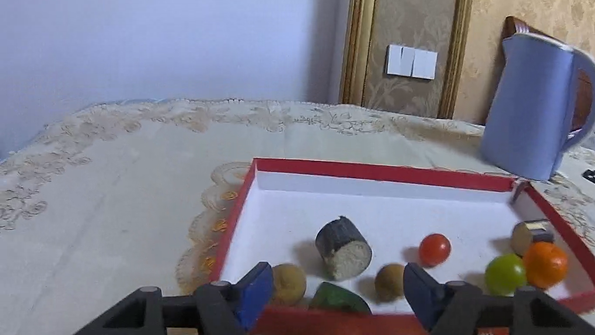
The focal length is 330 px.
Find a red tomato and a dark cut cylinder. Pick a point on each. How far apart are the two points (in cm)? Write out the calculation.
Red tomato: pixel (434, 248), depth ~ 24.2 cm
Dark cut cylinder: pixel (343, 247), depth ~ 21.1 cm
Gap in the image plane ~ 7.1 cm
Depth gap = 24.2 - 21.1 = 3.1 cm
Total distance = sqrt(gap in the image plane**2 + depth gap**2) = sqrt(7.1**2 + 3.1**2) = 7.7 cm
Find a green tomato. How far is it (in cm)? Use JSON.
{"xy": [505, 275], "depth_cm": 21.4}
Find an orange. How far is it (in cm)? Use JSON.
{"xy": [545, 264], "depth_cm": 22.4}
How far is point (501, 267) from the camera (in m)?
0.217
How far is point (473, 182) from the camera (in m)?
0.345
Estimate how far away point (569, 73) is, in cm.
39.0
